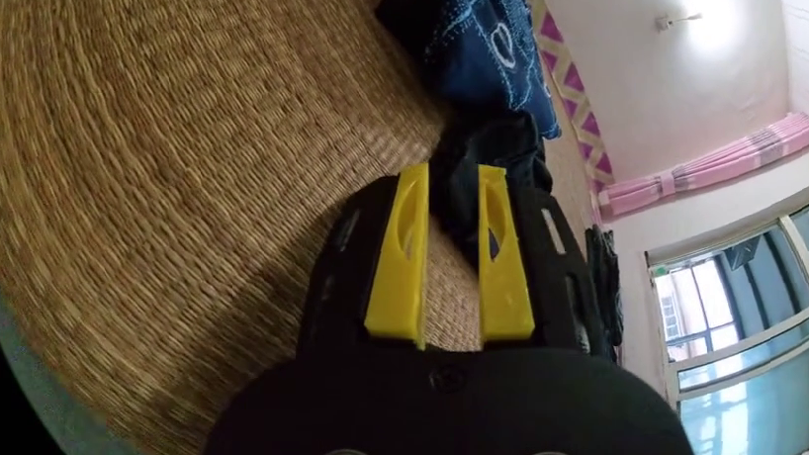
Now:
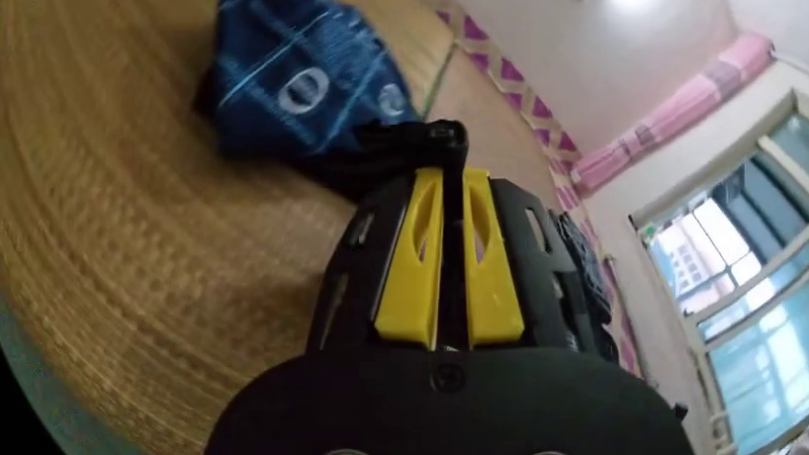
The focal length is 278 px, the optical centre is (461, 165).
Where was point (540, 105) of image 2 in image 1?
[591, 120]
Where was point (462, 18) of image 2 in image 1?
[543, 14]
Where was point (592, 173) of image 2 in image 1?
[621, 200]
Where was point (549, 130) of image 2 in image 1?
[592, 146]
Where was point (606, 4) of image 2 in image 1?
[681, 43]
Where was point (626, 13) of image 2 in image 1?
[697, 57]
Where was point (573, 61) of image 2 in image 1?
[634, 88]
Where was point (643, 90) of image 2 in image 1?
[690, 134]
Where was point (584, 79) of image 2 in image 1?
[640, 108]
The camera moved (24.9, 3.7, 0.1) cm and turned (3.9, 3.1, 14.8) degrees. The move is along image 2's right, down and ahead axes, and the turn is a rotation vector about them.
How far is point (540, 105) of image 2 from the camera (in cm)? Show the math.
In image 1: (591, 120)
Lens distortion: too large to triangulate
Depth by eye ≈ 283.6 cm
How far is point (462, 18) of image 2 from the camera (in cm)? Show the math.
In image 1: (543, 14)
Lens distortion: too large to triangulate
Depth by eye ≈ 227.4 cm
